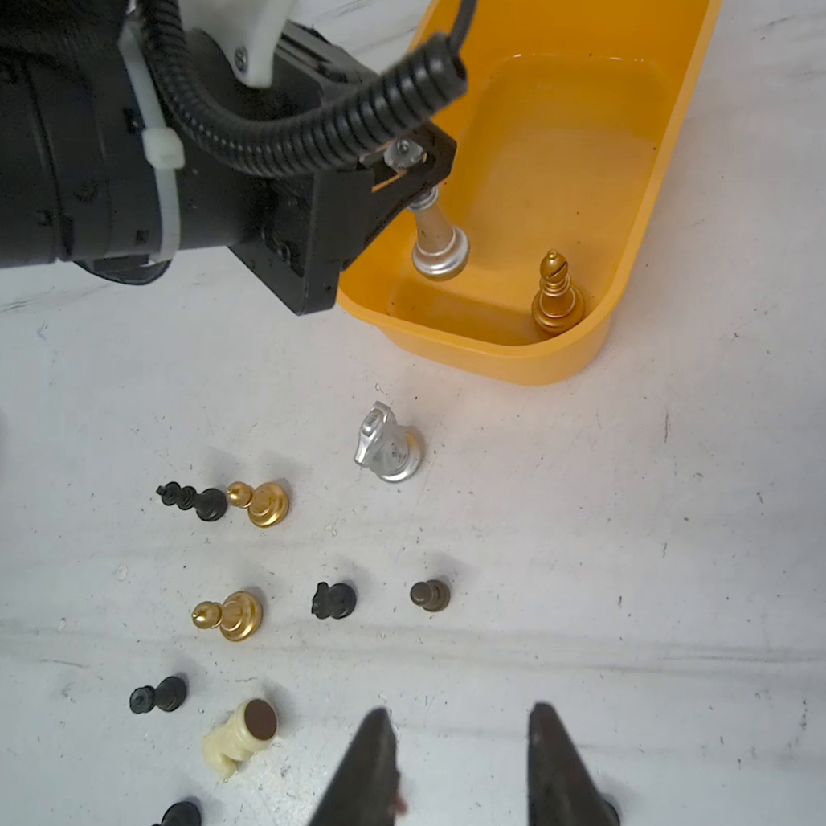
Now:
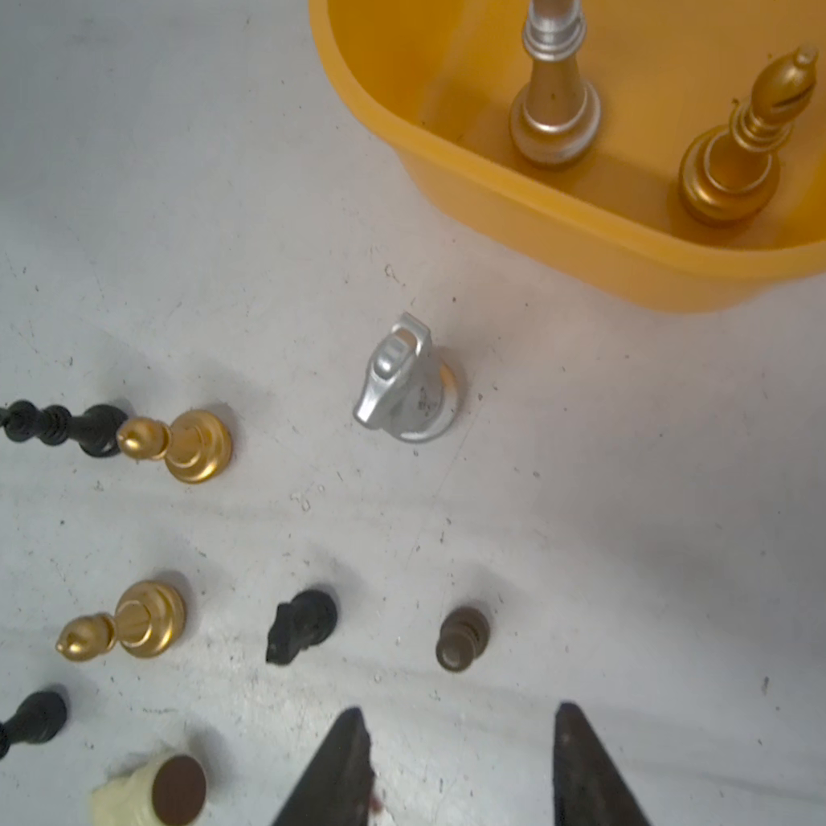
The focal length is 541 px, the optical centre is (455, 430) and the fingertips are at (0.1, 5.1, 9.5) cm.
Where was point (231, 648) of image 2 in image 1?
[290, 630]
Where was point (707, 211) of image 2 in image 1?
[549, 329]
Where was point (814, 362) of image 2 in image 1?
[625, 403]
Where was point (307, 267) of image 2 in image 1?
[330, 392]
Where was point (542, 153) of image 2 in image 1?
[455, 313]
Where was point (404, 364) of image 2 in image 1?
[378, 426]
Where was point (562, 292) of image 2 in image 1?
[476, 384]
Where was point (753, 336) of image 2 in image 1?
[588, 393]
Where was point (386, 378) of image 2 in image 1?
[369, 435]
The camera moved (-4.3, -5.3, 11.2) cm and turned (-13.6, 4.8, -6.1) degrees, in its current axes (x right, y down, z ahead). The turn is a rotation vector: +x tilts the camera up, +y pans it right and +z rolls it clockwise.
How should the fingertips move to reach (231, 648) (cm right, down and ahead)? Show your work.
Match in image 1: (290, 630)
Lens distortion: small
Without the rotation = (290, 630) rotated by (13.6, -4.8, 6.1) degrees = (236, 477)
Parallax in y = 477 − 648 = -171 px
Pixels from centre = 477 − 430 = 47 px
Depth = (focal length × move down − pixels from centre × move ahead) ÷ parallax = (541 × (-5.3) − 47 × 11.2) ÷ (-171) = (-2867.3 − 526.4) ÷ (-171) = -3393.7 ÷ (-171) = 19.8 cm
Right of the camera ≈ -8.3 cm
Down from the camera ≈ 7.5 cm
Offset = (right, down, depth) − fingertips = (-8.3, 7.5, 19.8) − (0.1, 5.1, 9.5) = (-8.4, 2.4, 10.3) cm
If I closed now, would that point be between the fingertips? no
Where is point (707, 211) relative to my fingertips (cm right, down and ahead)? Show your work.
Match in image 1: (549, 329)
Lens distortion: small
Without the rotation = (549, 329) rotated by (13.6, -4.8, 6.1) degrees = (526, 199)
Parallax in x = 526 − 707 = -181 px
Pixels from centre = 526 − 455 = 71 px
Depth = (focal length × move right − pixels from centre × move ahead) ÷ parallax = (541 × (-4.3) − 71 × 11.2) ÷ (-181) = (-2326.3 − 795.2) ÷ (-181) = -3121.5 ÷ (-181) = 17.2 cm
Right of the camera ≈ 8.0 cm
Down from the camera ≈ -6.5 cm
Offset = (right, down, depth) − fingertips = (8.0, -6.5, 17.2) − (0.1, 5.1, 9.5) = (7.9, -11.6, 7.7) cm
If I closed now, would that point be between the fingertips? no
